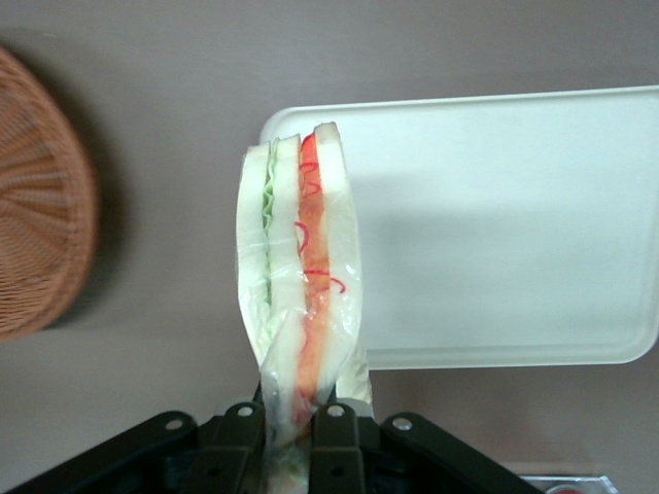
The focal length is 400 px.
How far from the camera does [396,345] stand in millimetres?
419

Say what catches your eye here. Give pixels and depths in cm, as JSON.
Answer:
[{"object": "cream tray", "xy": [494, 225], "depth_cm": 38.0}, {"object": "reddish-brown wicker basket", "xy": [36, 206], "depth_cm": 38.4}, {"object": "sandwich", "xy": [303, 279], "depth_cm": 14.6}]

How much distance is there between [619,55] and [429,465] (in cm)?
39.2

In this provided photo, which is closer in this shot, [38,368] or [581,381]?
[581,381]

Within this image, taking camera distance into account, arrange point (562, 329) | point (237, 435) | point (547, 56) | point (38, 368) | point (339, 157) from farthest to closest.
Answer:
point (38, 368), point (562, 329), point (547, 56), point (339, 157), point (237, 435)

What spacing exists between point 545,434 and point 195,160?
474mm

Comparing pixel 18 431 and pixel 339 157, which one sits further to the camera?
pixel 18 431

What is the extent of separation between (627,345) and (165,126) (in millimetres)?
507

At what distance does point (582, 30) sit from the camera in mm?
332

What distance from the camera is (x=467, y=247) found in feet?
1.27

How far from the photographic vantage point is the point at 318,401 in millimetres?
128

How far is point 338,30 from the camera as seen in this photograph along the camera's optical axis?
0.34m

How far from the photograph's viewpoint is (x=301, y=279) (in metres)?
0.15

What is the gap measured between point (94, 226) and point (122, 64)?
0.15 metres

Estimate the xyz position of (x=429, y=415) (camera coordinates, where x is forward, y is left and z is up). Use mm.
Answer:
(444, -109, -182)

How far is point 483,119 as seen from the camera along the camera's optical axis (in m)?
0.35

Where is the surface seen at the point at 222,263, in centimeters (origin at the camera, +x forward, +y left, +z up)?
(40.6, 11.1, -1.2)

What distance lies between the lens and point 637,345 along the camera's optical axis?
406 millimetres
